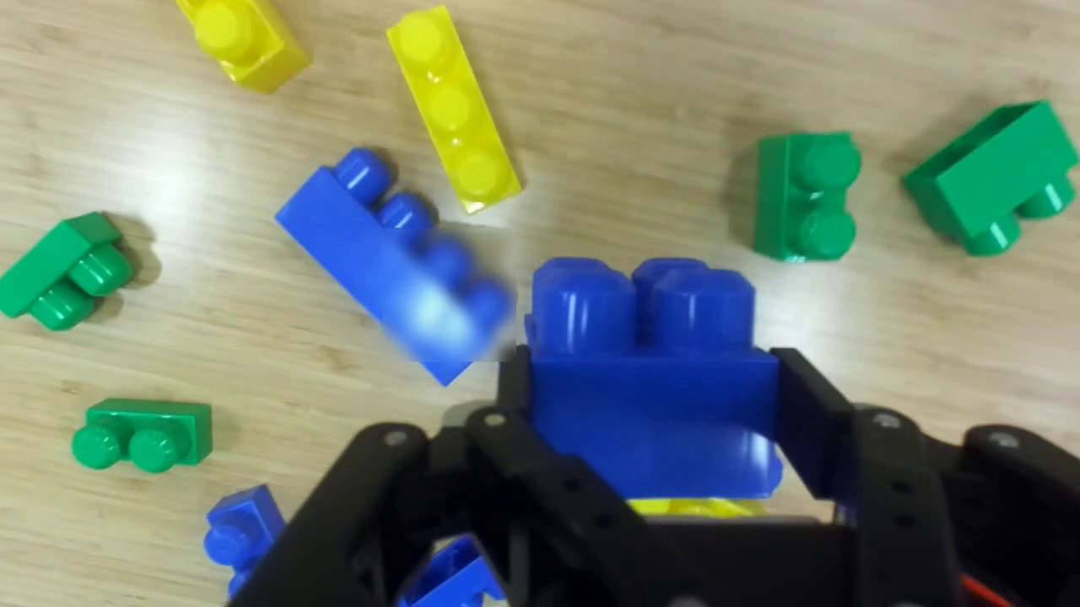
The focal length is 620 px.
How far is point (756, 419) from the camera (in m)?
0.153
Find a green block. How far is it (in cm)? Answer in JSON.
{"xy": [72, 268], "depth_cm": 32.7}
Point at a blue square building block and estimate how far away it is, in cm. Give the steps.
Pixel: (654, 376)
Opposite edges: (533, 378), (777, 377)
Size in pixels = sqrt((777 - 533)^2 + (378 - 377)^2) = 244 px
True size: about 6.0 cm
Depth = focal length * true size / size in pixels = 620 * 6.0 / 244 = 15.2 cm
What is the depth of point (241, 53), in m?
0.281
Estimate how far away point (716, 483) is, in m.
0.155
